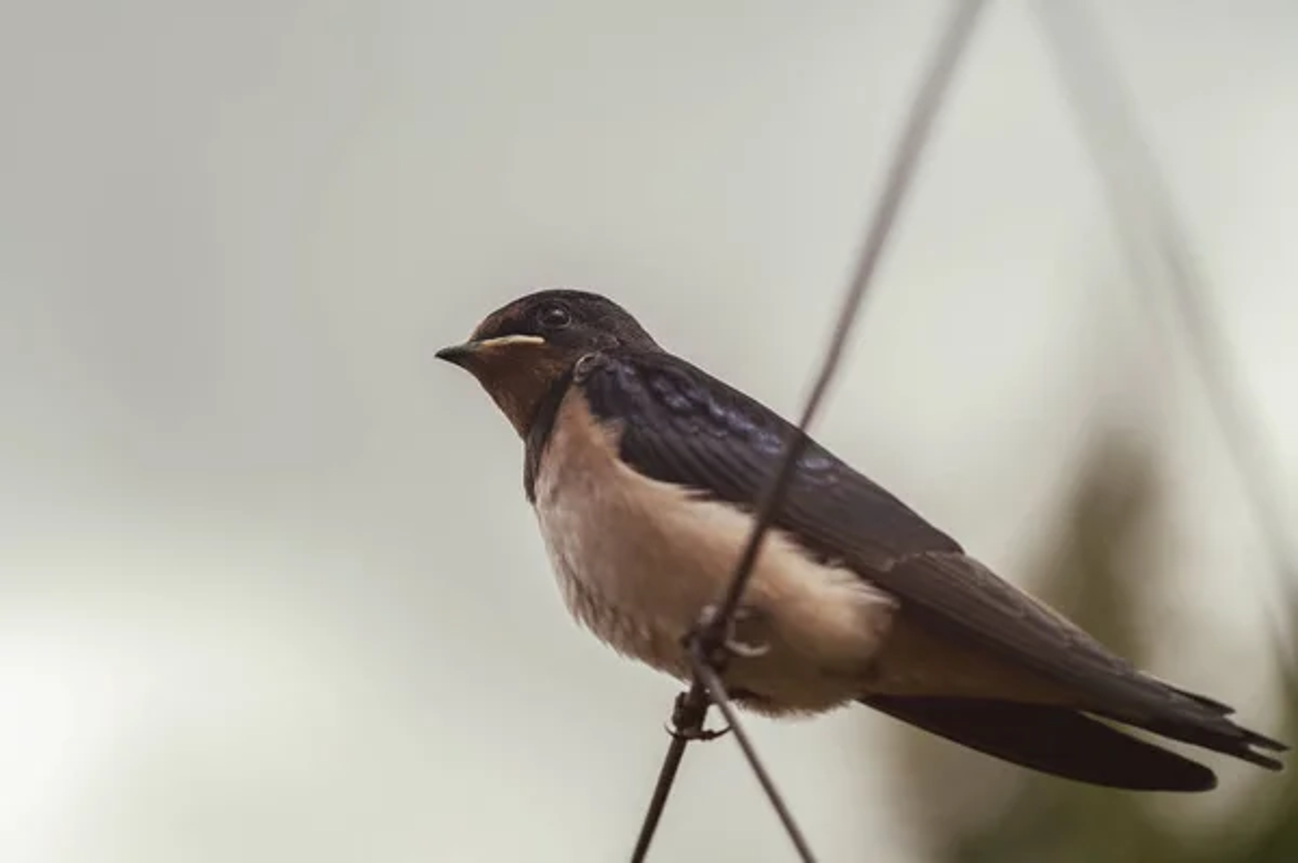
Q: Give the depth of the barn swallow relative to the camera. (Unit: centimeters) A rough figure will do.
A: 34 centimetres
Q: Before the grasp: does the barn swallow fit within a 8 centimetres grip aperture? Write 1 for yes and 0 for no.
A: 1
